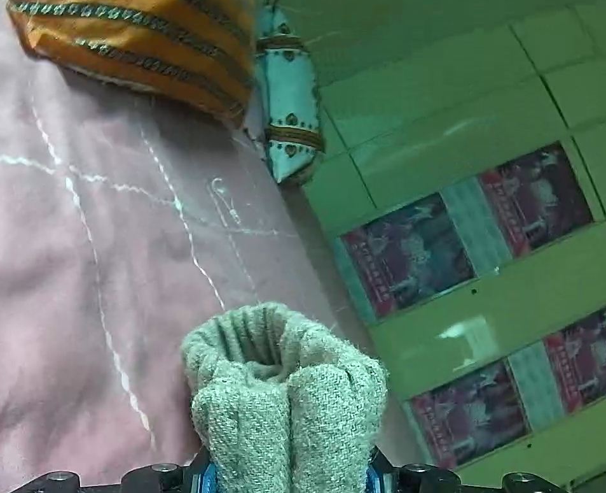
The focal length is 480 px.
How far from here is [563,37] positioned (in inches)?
69.87

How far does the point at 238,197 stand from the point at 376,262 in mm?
1460

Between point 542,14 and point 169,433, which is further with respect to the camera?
point 542,14

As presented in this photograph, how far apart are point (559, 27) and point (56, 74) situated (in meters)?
2.23

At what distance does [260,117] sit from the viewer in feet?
2.63

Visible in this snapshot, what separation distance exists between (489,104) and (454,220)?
52.7 centimetres

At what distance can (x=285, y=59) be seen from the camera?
833 mm

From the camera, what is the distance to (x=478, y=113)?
1849 millimetres

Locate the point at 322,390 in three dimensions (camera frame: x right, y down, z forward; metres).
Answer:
(0.005, 0.036, 0.117)

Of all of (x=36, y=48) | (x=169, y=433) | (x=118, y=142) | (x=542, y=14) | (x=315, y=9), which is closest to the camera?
(x=169, y=433)

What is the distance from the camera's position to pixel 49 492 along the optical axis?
0.08 m

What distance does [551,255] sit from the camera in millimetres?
1817

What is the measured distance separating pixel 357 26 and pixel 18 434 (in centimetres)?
159.5

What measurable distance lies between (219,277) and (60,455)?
0.702 ft

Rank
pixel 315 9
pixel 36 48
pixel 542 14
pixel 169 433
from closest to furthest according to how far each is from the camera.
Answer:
1. pixel 169 433
2. pixel 36 48
3. pixel 315 9
4. pixel 542 14

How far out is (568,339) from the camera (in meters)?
1.81

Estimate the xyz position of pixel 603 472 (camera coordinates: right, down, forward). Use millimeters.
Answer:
(1800, 1226, 2154)

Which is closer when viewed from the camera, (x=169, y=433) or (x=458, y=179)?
(x=169, y=433)

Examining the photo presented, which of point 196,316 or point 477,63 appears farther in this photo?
point 477,63

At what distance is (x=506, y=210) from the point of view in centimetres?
184.4

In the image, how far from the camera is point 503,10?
1.70m

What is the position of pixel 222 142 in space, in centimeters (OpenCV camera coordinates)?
(-9.2, -12.2, 54.0)

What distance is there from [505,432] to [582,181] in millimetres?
1145
